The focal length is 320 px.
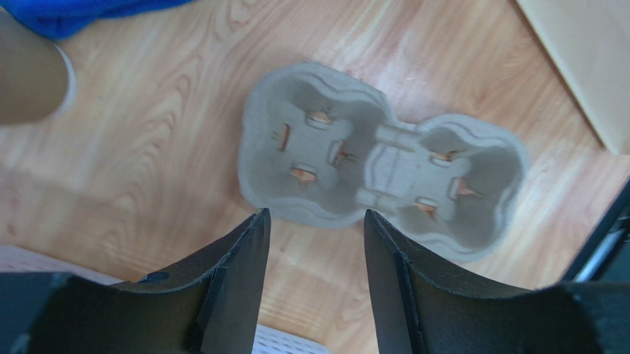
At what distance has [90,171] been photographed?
241mm

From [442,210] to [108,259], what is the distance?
0.923ft

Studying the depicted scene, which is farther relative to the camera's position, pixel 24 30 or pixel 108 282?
pixel 108 282

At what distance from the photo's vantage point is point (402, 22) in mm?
254

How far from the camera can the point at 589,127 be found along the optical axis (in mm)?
289

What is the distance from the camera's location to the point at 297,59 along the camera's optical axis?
0.814 feet

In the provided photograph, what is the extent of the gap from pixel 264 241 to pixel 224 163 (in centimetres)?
13.4

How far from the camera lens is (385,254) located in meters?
0.106

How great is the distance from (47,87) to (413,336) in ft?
0.819

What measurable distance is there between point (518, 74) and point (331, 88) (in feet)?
0.579

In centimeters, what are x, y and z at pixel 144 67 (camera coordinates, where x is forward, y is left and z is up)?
(23.5, 13.0, 8.4)

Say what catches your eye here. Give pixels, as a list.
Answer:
- blue cloth [74,11]

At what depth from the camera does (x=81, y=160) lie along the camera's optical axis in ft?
0.785

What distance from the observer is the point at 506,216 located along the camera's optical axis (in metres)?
0.241

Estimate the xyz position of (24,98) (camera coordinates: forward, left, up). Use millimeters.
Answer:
(185, 172, 48)

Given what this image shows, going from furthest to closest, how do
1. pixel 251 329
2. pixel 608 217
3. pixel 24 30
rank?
pixel 608 217 > pixel 24 30 > pixel 251 329

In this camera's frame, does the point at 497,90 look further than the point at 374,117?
Yes

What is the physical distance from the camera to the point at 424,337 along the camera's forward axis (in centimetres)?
6.8
